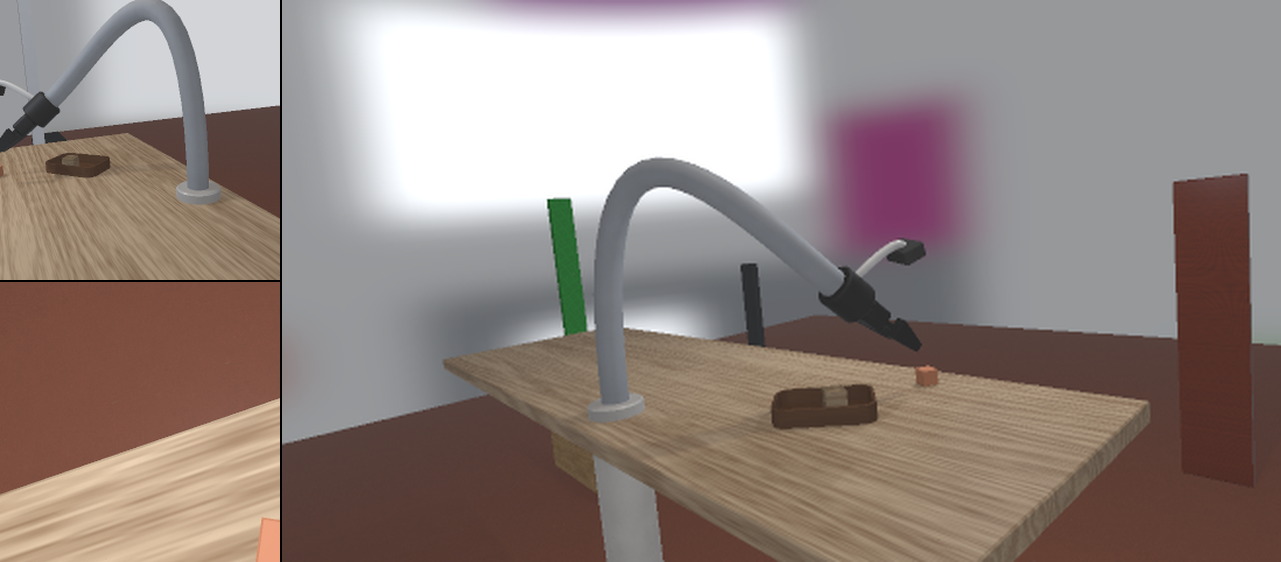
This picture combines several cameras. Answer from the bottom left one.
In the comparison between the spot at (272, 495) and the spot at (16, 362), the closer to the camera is the spot at (272, 495).
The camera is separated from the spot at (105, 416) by 1202 mm.
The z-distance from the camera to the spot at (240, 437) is 216 mm.
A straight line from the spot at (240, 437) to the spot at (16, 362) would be 1199 mm long.
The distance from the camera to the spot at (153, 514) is 214 mm.
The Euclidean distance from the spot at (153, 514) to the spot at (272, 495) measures 55 mm.
